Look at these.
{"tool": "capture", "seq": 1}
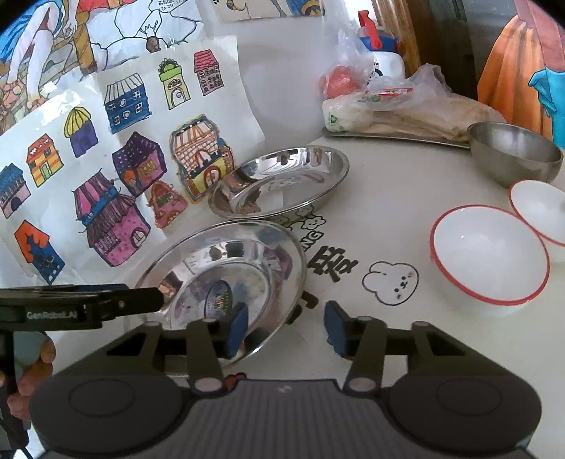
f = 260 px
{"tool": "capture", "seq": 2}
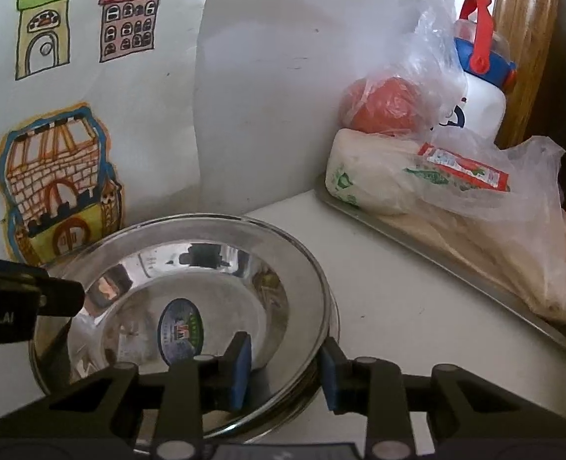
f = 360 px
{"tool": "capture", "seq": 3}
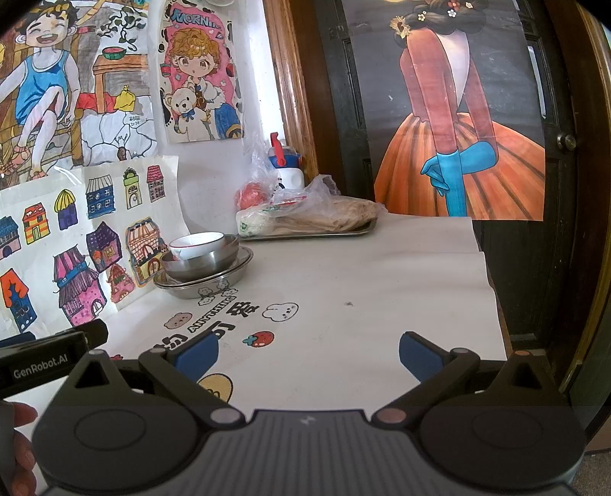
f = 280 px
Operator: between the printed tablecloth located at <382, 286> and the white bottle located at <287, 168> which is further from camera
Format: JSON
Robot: {"value": "white bottle"}
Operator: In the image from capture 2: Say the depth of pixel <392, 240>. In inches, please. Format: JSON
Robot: {"value_in": 12.0}
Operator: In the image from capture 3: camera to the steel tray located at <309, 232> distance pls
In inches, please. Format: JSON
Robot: {"value_in": 22.0}
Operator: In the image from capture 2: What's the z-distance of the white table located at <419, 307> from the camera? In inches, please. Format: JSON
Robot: {"value_in": 9.6}
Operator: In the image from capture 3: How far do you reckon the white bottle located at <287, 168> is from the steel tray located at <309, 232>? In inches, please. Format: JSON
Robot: {"value_in": 7.9}
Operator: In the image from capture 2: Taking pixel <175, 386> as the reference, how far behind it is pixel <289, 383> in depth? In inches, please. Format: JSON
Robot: {"value_in": 2.1}
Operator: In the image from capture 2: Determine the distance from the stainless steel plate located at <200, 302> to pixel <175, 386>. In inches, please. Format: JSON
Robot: {"value_in": 4.6}
